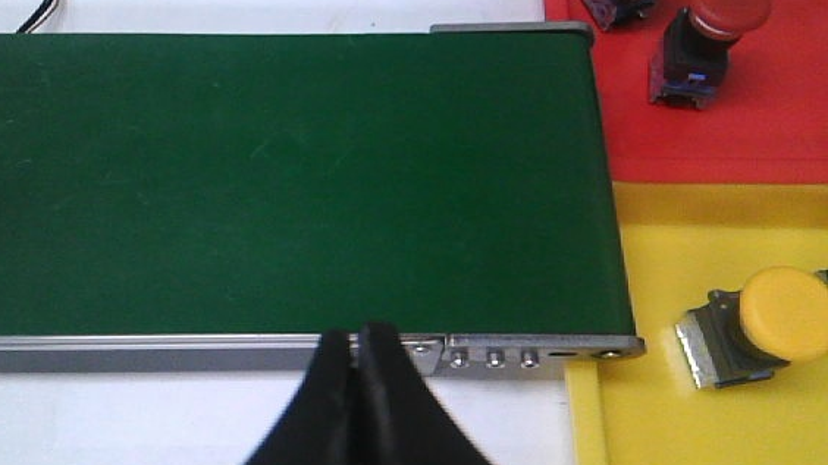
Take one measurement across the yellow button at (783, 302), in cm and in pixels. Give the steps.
Physical span ≈ 3.7 cm
Edges: (783, 266), (783, 358)
Span in the image = 358 - 266 = 92 px
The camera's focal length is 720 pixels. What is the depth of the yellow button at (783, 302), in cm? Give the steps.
Distance = focal length · physical span / span in the image = 720 · 3.7 / 92 = 29.0 cm
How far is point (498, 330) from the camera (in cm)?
29.4
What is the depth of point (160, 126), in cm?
33.6
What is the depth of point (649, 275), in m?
0.370
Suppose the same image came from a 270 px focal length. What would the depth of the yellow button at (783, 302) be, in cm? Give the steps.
Distance = focal length · physical span / span in the image = 270 · 3.7 / 92 = 10.9 cm
